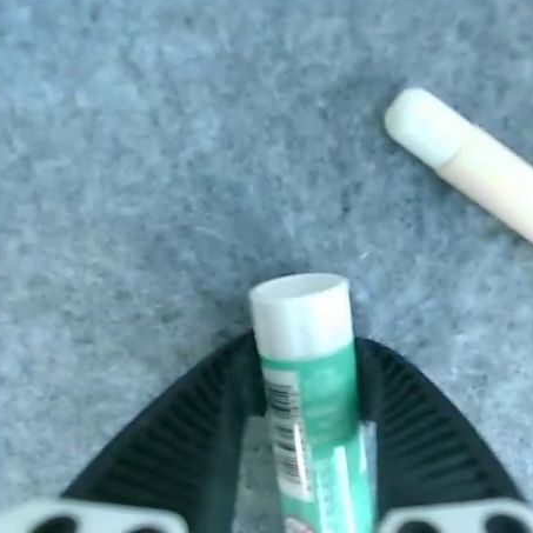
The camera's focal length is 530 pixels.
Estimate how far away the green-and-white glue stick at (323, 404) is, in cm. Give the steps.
Physical size ≈ 1.9 cm
Edges: (267, 413), (359, 399)
Apparent size = sqrt((359 - 267)^2 + (413 - 399)^2) = 93 px
Depth = focal length * physical size / apparent size = 530 * 1.9 / 93 = 10.8 cm
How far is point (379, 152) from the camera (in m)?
0.110
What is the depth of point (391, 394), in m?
0.101
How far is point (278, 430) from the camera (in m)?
0.108
